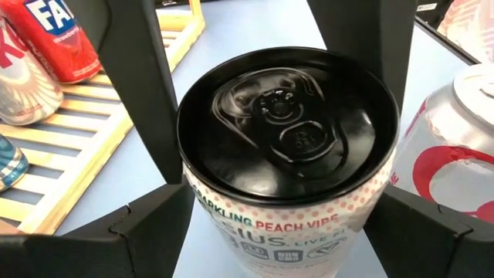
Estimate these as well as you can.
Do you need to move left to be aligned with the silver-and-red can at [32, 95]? Yes.
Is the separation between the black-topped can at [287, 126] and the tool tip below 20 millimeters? No.
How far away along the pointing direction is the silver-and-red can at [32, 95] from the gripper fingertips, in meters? 0.160
